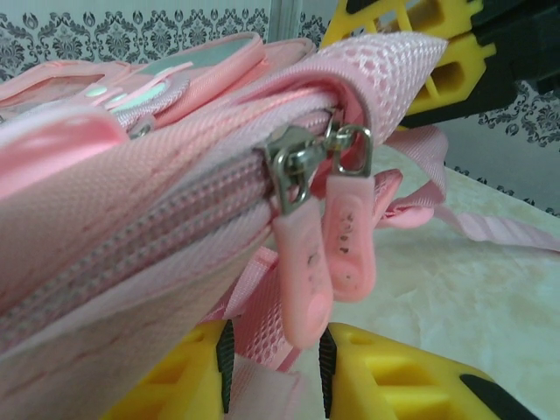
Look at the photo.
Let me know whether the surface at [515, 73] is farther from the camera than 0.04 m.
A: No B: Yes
B
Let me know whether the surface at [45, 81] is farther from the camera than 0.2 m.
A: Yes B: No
A
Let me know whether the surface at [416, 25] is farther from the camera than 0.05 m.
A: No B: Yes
B
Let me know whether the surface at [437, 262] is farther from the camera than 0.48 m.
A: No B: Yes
A
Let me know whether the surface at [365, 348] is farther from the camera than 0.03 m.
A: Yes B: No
A
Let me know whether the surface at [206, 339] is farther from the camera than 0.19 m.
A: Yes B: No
B
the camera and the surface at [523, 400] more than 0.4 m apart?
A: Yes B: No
B
